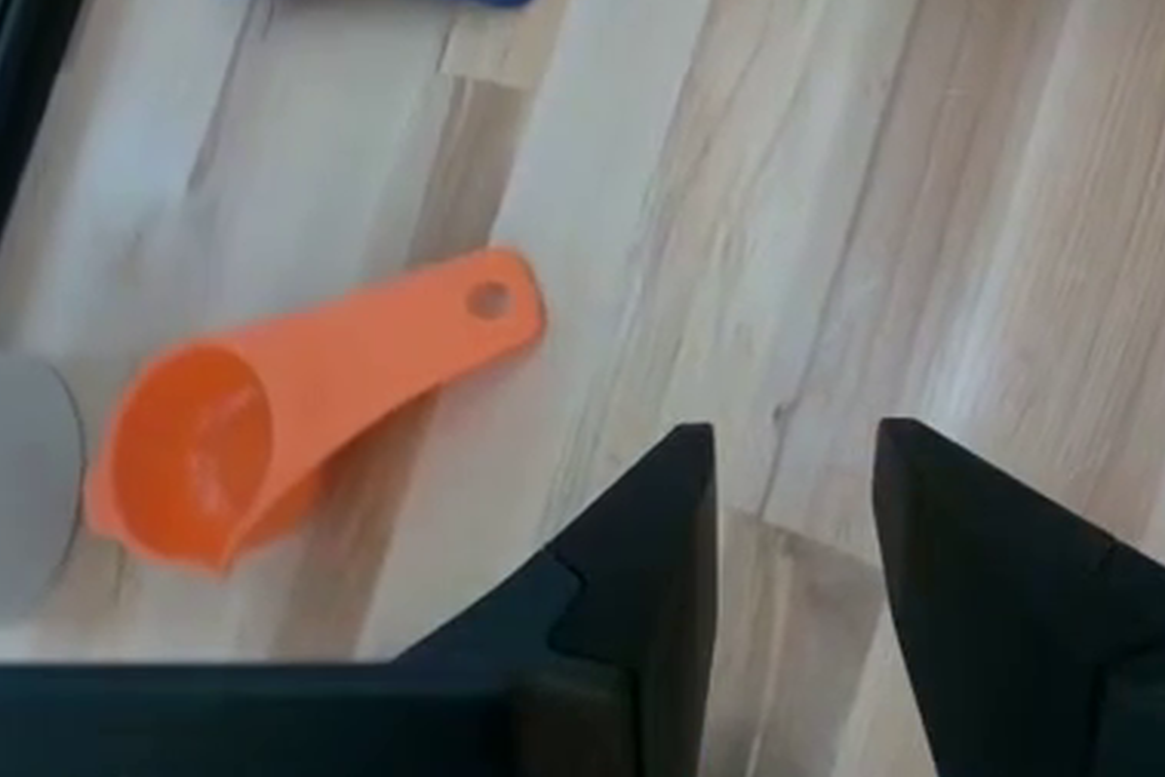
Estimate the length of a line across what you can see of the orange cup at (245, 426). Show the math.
True size ≈ 12.6 cm
Endpoints: (105, 535), (467, 255)
Size in pixels = √((467 − 105)² + (535 − 255)²) = 458 px
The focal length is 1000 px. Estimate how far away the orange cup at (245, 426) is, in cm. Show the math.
Depth = focal length × true size / size in pixels = 1000 × 12.6 / 458 = 27.5 cm
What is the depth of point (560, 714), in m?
0.041
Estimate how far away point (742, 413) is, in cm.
23.1
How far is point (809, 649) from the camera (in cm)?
21.5
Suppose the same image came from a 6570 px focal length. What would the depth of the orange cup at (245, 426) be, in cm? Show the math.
Depth = focal length × true size / size in pixels = 6570 × 12.6 / 458 = 180.7 cm
